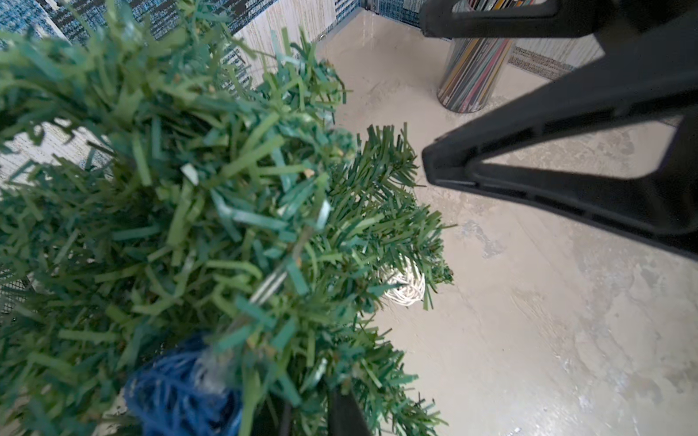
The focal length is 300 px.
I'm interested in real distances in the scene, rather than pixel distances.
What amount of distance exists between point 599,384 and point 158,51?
0.470 meters

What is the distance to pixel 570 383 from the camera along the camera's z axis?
1.168 ft

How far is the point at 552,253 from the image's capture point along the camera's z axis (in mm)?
418

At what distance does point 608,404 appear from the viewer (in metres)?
0.348

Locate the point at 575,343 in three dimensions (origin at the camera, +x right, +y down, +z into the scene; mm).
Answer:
(251, 133, 372)

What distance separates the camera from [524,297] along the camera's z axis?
39.4cm

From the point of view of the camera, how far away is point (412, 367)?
0.362 meters

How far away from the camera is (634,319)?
0.383 m

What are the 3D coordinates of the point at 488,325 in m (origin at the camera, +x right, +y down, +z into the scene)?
(0.163, 0.120, 0.381)

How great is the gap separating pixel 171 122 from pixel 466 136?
0.081 metres

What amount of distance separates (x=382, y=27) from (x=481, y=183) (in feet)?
2.149

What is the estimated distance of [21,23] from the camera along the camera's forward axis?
0.274 m

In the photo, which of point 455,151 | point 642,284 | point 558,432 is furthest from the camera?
point 642,284

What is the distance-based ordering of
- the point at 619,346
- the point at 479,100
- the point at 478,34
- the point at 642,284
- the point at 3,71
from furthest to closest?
the point at 479,100 → the point at 642,284 → the point at 619,346 → the point at 478,34 → the point at 3,71

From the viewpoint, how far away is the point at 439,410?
342mm

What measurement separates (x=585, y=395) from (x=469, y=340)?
0.116 metres

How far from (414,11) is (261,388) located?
0.797 m

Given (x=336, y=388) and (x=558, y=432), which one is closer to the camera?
(x=336, y=388)

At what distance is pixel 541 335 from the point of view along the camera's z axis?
0.376m

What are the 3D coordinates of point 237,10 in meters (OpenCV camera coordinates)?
(-0.188, -0.325, 0.472)

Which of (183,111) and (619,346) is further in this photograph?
(619,346)

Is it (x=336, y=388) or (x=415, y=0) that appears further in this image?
(x=415, y=0)

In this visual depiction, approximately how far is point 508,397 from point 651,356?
0.521 ft
